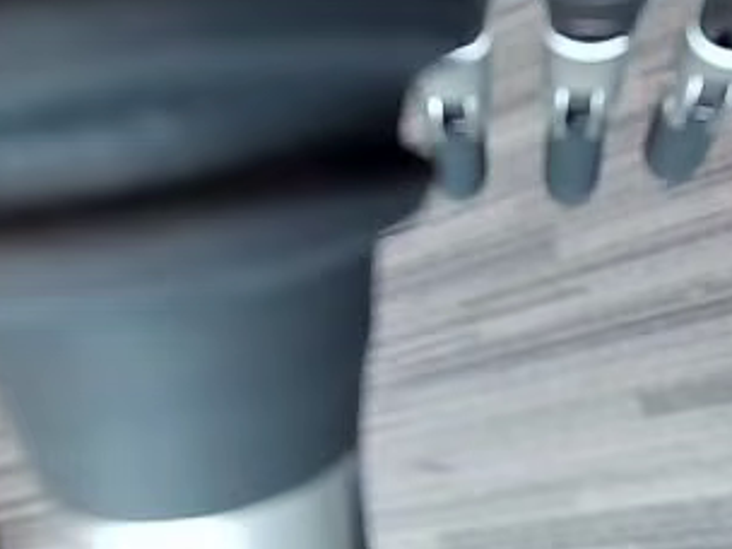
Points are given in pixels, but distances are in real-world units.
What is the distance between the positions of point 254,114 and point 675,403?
58.2 cm

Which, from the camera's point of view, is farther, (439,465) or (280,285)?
(439,465)

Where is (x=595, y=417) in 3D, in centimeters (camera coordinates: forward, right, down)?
(61.2, 20.2, 12.5)

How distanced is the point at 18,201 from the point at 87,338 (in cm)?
2.4

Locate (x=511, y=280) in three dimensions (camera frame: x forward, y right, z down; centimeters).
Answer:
(68.6, 13.8, 0.5)

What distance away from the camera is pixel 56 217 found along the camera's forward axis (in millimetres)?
112

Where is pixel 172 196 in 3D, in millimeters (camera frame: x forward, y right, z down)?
(81, -20, -8)

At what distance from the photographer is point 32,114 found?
10.4cm

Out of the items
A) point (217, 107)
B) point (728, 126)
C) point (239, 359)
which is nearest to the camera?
point (217, 107)

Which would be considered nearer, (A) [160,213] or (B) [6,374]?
(A) [160,213]

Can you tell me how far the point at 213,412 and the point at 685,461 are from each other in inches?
21.84

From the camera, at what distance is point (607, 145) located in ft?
2.17

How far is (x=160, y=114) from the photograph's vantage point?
8.1cm

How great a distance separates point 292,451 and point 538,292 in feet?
1.90

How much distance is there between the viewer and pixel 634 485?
583 mm

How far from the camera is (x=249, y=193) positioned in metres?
0.08

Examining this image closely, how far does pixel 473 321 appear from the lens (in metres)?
0.70

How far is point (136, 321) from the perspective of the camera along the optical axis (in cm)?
10.9

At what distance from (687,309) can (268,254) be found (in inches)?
22.93

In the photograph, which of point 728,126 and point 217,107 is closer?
point 217,107

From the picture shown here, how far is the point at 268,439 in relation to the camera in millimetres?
111

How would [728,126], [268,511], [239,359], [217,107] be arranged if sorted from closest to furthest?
[217,107] → [239,359] → [268,511] → [728,126]
